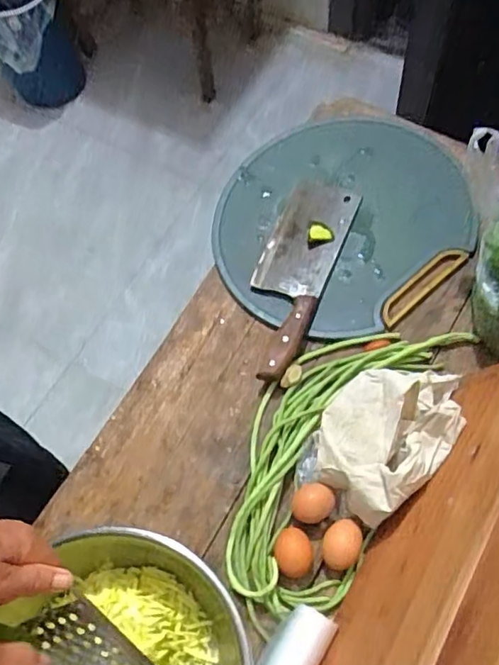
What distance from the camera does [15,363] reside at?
141.6cm

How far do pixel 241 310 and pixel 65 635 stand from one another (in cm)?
42.7

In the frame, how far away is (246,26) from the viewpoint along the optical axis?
182.8 cm

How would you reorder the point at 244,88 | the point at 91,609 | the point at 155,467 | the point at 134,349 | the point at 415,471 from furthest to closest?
1. the point at 244,88
2. the point at 134,349
3. the point at 155,467
4. the point at 415,471
5. the point at 91,609

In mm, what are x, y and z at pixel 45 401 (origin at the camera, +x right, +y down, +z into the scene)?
(-478, 170, 1362)

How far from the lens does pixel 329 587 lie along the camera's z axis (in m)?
0.57

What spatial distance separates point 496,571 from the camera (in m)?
0.38

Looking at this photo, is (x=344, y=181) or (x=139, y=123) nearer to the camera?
(x=344, y=181)

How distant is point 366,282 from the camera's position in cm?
73.7

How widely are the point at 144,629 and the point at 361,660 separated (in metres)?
0.21

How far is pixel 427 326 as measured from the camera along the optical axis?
2.305 ft

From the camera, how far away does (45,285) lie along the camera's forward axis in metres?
1.54

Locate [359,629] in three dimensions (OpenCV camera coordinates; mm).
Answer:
(103, 281, 491)

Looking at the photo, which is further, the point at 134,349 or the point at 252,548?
the point at 134,349

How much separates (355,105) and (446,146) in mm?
145

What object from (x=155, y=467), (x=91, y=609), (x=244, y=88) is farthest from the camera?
(x=244, y=88)

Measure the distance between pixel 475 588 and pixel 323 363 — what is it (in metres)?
0.34

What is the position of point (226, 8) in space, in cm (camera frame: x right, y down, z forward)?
(-5.6, -88.5, 178.6)

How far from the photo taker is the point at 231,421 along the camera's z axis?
0.68 m

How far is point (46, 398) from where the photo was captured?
136.5 centimetres

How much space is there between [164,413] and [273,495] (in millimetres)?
177

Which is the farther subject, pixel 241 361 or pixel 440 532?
pixel 241 361

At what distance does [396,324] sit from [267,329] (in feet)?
0.53
